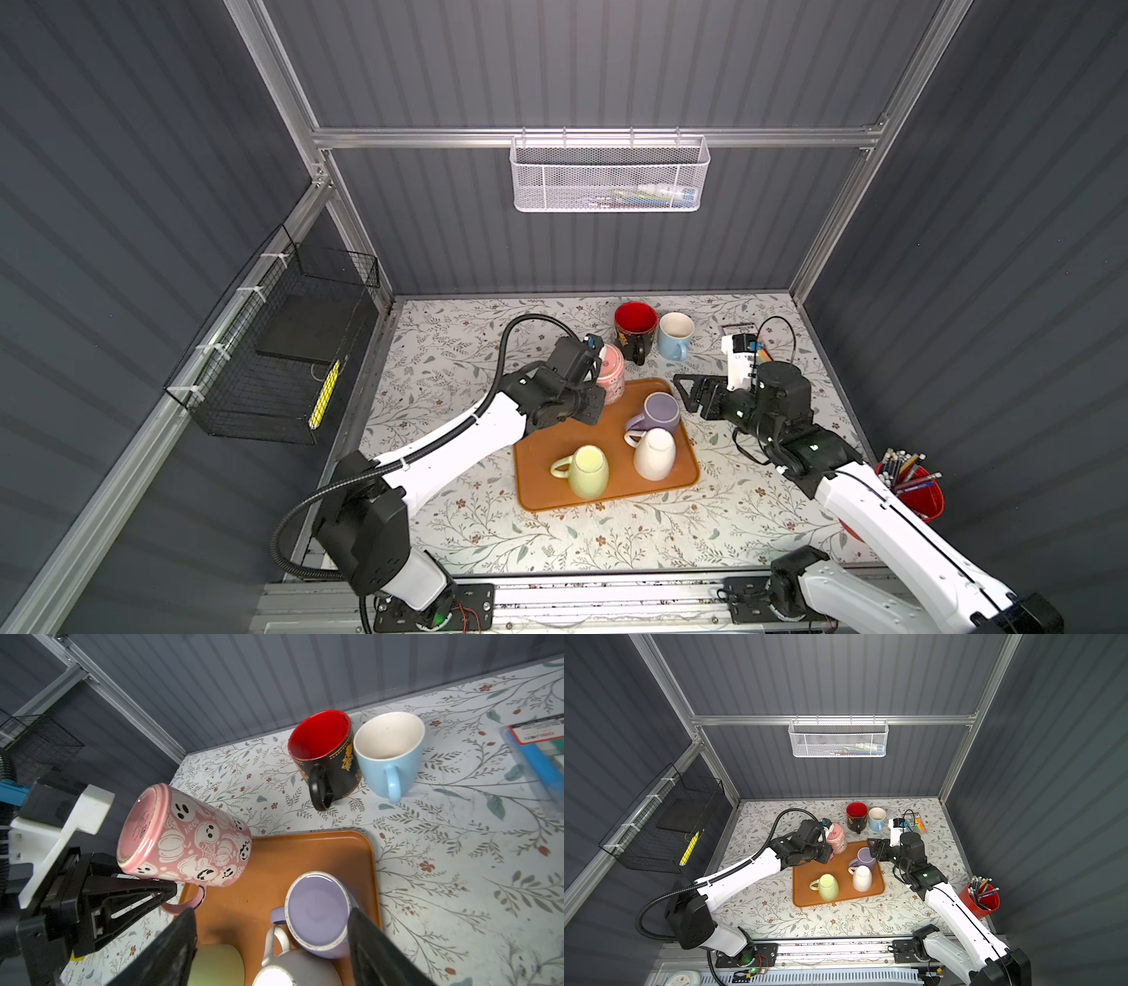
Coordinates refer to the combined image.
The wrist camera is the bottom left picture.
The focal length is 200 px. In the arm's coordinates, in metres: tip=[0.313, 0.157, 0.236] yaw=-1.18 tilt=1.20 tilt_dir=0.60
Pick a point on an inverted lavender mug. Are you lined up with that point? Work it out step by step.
Inverted lavender mug: at (317, 909)
Going straight down, the gripper lands at: (335, 945)
Gap right in the image: about -0.013 m
Gap up in the image: about 0.032 m
Image right, in the arm's axes = (cos(yaw), sin(yaw)) = (cos(-1.18), sin(-1.18)) = (0.381, -0.925)
Image up, in the arm's axes = (-sin(yaw), cos(yaw)) = (0.925, 0.381)
Move = gap right * image right + gap up * image up = -0.013 * (0.381, -0.925) + 0.032 * (0.925, 0.381) = (0.025, 0.024) m
Goal = tip + move = (0.313, 0.157) + (0.025, 0.024) = (0.338, 0.181) m
Distance to move = sqrt(0.025^2 + 0.024^2) = 0.035 m
Lined up (within 0.02 m)? 0.035 >= 0.02, so no
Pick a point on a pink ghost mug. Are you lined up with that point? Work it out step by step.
Pink ghost mug: at (185, 837)
Going straight down, the gripper lands at: (335, 945)
Gap right in the image: about -0.090 m
Gap up in the image: about 0.072 m
Image right, in the arm's axes = (cos(yaw), sin(yaw)) = (cos(-1.18), sin(-1.18)) = (0.381, -0.925)
Image up, in the arm's axes = (-sin(yaw), cos(yaw)) = (0.925, 0.381)
Move = gap right * image right + gap up * image up = -0.090 * (0.381, -0.925) + 0.072 * (0.925, 0.381) = (0.032, 0.111) m
Goal = tip + move = (0.313, 0.157) + (0.032, 0.111) = (0.345, 0.268) m
Distance to move = sqrt(0.032^2 + 0.111^2) = 0.116 m
Lined up (within 0.02 m)? 0.116 >= 0.02, so no
